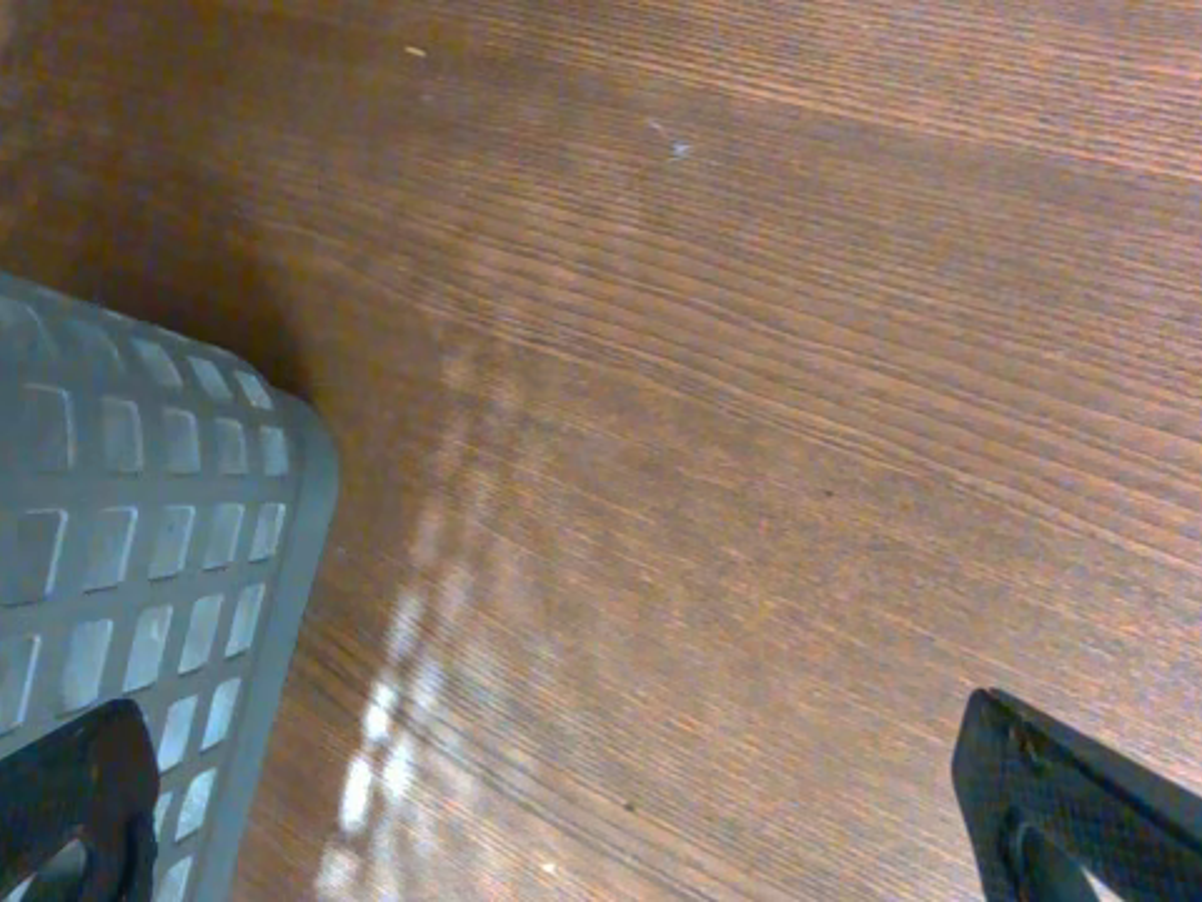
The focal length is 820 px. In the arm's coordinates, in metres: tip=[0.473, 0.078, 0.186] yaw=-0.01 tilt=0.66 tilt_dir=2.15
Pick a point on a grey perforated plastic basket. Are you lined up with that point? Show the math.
Grey perforated plastic basket: pixel (48, 479)
Going straight down, the gripper lands at: (785, 597)
Error right in the picture: about -0.158 m
Error up in the picture: about 0.034 m
Picture right, in the arm's axes = (cos(yaw), sin(yaw)) = (cos(-0.01), sin(-0.01)) = (1.000, -0.010)
Picture up, in the arm's axes = (-sin(yaw), cos(yaw)) = (0.010, 1.000)
Move = error right * picture right + error up * picture up = -0.158 * (1.000, -0.010) + 0.034 * (0.010, 1.000) = (-0.158, 0.036) m
Target = tip + move = (0.473, 0.078) + (-0.158, 0.036) = (0.315, 0.114) m
Length of the move = sqrt((-0.158)^2 + 0.036^2) = 0.162 m
Lined up (within 0.02 m)? 0.162 >= 0.02, so no
